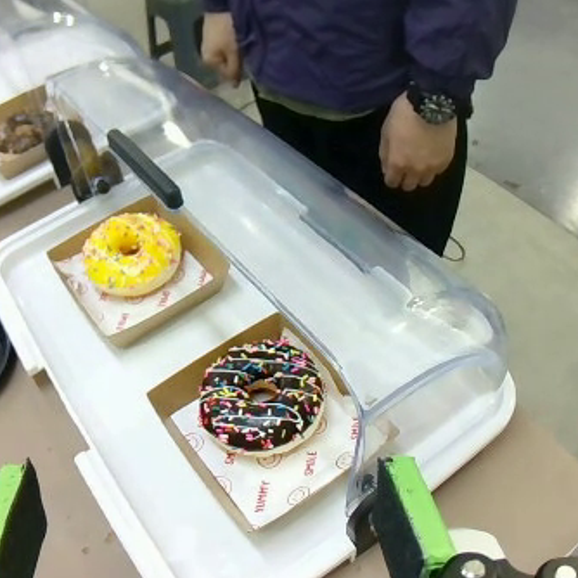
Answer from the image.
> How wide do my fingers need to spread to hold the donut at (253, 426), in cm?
9.1 cm
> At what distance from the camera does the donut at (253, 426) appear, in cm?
43.5 cm
